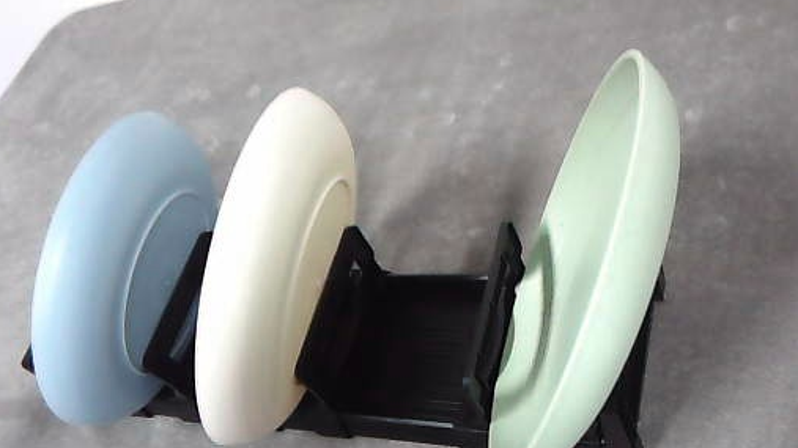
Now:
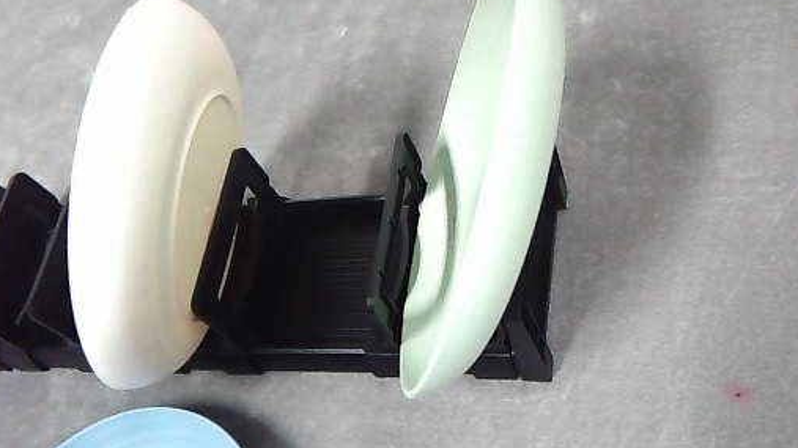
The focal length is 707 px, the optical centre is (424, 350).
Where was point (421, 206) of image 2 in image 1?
[517, 289]
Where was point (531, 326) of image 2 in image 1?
[624, 415]
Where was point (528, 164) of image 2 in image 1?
[639, 261]
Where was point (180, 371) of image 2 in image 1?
[276, 430]
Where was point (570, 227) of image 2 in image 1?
[667, 318]
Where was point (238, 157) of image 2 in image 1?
[348, 234]
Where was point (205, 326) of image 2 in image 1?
[304, 389]
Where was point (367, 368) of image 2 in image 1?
[454, 442]
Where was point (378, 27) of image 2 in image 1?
[486, 116]
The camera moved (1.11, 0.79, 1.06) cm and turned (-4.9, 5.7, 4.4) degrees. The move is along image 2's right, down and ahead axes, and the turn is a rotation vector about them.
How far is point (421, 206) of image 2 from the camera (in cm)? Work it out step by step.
In image 1: (517, 289)
Lens distortion: small
Without the rotation = (517, 289) rotated by (4.9, -5.7, -4.4) degrees = (440, 224)
Parallax in x = 440 - 421 = 19 px
Pixels from centre = 440 - 424 = 16 px
Depth = (focal length * move right - pixels from centre * move ahead) / parallax = (707 * 1.11 - 16 * 1.06) / 19 = (784.77 - 16.96) / 19 = 767.81 / 19 = 40.4 cm
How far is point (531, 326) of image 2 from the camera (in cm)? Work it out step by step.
In image 1: (624, 415)
Lens distortion: small
Without the rotation = (624, 415) rotated by (4.9, -5.7, -4.4) degrees = (551, 341)
Parallax in x = 551 - 531 = 20 px
Pixels from centre = 551 - 424 = 127 px
Depth = (focal length * move right - pixels from centre * move ahead) / parallax = (707 * 1.11 - 127 * 1.06) / 20 = (784.77 - 134.62) / 20 = 650.15 / 20 = 32.5 cm
